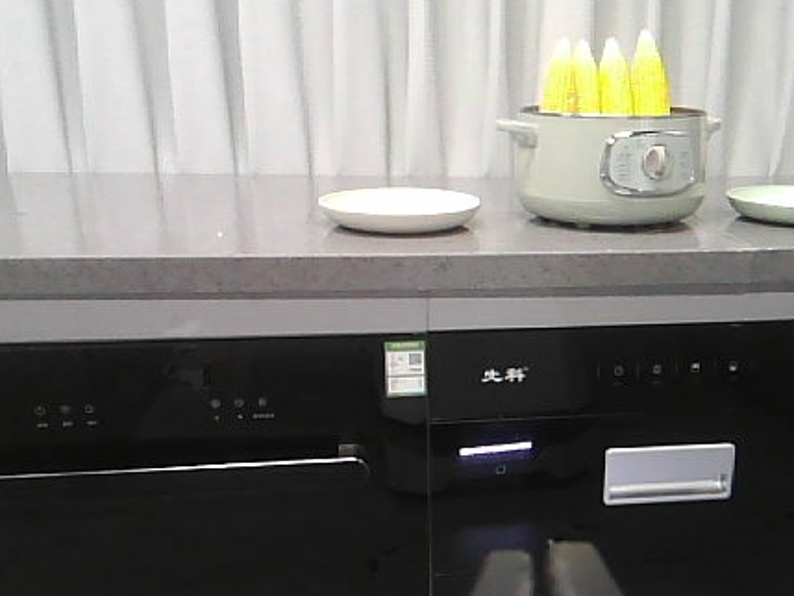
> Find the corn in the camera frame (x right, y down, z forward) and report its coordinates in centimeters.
(15.7, -37.3, 119.9)
